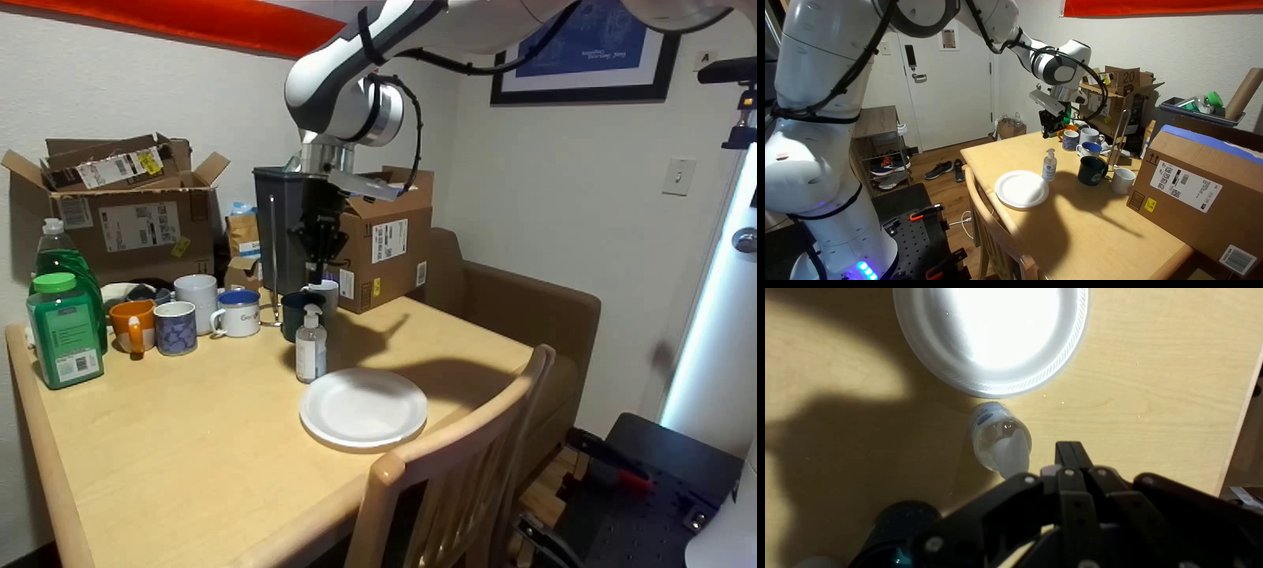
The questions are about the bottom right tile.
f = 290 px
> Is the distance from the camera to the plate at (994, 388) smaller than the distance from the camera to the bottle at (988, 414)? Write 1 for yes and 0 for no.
0
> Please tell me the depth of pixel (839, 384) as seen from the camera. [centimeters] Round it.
32
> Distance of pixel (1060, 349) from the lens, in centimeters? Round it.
36
